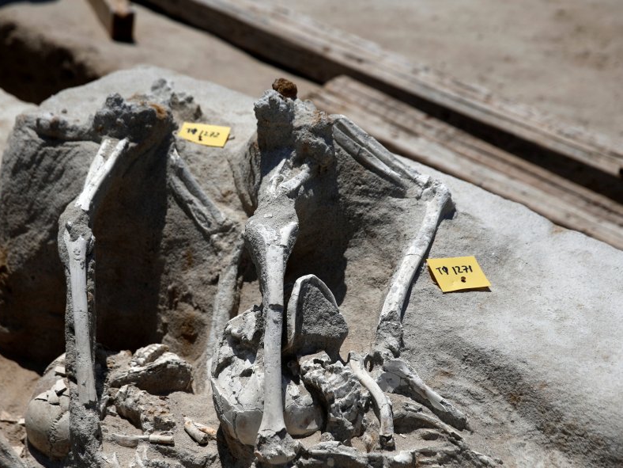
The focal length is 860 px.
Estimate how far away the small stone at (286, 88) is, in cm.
386.3
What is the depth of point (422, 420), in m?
3.293
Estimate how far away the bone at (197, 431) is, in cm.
339.1
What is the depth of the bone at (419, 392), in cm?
336.3
